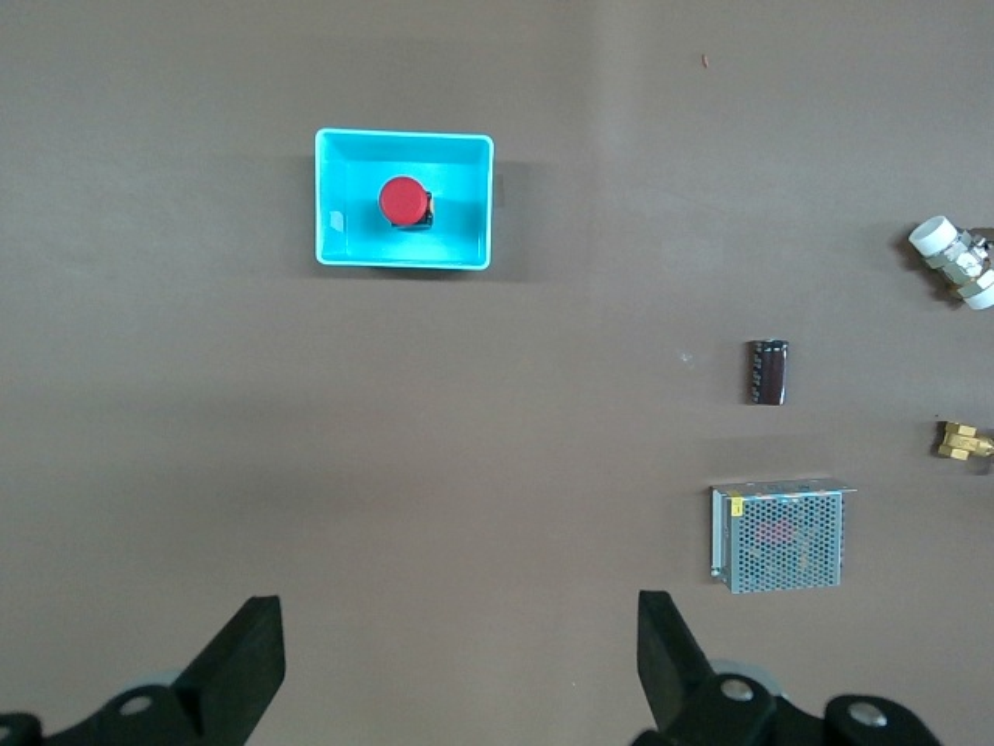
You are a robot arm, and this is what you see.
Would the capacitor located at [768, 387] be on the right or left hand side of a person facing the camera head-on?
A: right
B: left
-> B
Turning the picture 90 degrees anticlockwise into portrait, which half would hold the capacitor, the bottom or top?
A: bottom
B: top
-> B
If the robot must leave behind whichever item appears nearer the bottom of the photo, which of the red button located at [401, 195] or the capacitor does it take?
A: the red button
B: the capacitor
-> A
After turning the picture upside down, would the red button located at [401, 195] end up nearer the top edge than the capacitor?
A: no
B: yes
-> A
